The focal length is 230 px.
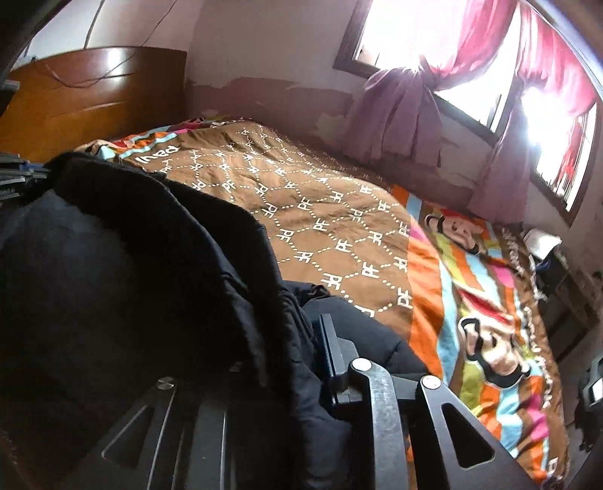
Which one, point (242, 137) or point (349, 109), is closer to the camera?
point (242, 137)

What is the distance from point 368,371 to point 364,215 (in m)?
0.416

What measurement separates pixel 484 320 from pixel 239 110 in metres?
1.374

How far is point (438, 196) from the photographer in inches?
37.89

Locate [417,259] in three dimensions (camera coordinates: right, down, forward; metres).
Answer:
(0.215, -0.005, 0.379)

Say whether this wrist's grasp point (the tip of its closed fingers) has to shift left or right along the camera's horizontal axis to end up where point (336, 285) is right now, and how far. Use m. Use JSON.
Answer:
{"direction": "right", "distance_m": 0.052}

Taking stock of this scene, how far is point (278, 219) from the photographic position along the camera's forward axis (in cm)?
43.3

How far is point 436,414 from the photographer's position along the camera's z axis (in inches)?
1.89

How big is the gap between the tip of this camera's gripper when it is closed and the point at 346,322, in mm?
62

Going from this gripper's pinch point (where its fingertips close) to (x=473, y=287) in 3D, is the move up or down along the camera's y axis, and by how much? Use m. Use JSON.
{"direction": "down", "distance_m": 0.034}

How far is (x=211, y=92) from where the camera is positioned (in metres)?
0.993

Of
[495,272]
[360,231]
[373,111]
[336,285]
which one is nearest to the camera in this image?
[336,285]

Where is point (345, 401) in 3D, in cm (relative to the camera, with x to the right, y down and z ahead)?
(1.5, 4.4, 6.3)

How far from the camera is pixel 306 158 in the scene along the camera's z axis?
2.681 ft

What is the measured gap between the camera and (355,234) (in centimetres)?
41.4

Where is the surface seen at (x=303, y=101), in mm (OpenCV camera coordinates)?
(28, -786, 938)

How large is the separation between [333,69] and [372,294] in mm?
1079

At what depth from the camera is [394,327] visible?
10.26 inches

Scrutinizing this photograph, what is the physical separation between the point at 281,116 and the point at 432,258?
1015 mm

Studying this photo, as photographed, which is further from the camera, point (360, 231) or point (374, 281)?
point (360, 231)

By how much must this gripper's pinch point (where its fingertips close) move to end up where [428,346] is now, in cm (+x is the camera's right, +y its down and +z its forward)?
(16.7, 7.1, 12.0)

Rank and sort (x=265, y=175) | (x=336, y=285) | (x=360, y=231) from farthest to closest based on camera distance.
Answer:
(x=265, y=175), (x=360, y=231), (x=336, y=285)

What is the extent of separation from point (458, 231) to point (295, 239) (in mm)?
760

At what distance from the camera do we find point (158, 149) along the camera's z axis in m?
0.607

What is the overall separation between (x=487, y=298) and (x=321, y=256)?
1.724ft

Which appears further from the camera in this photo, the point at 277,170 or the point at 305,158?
the point at 305,158

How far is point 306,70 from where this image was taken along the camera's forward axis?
0.835 m
